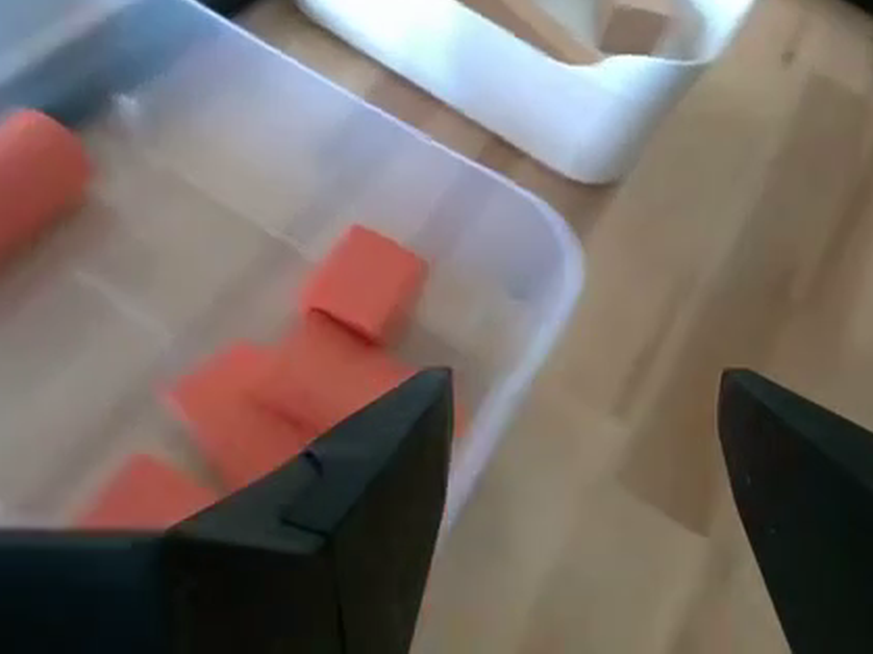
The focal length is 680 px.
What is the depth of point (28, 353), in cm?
20.5
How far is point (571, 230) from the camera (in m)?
0.28
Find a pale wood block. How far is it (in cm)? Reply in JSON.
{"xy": [640, 1], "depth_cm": 32.5}
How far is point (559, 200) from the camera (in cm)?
29.1
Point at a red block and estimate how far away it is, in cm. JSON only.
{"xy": [148, 496], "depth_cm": 16.6}
